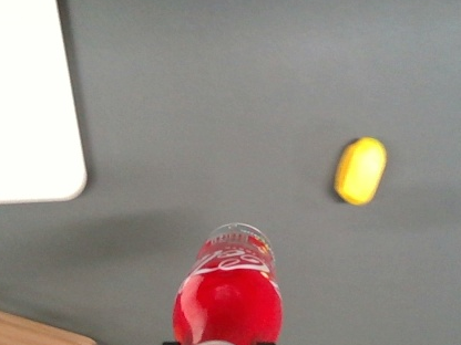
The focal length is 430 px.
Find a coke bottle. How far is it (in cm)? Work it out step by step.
Pixel: (226, 306)
Endpoints: (175, 337), (276, 341)
Apparent size = √((276 - 175)² + (341 - 337)²) = 101 px
True size ≈ 4.3 cm
Distance from the camera = focal length × true size / apparent size = 430 × 4.3 / 101 = 18.3 cm
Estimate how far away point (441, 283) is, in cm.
61.5
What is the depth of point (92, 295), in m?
0.59
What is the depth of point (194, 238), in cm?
56.8
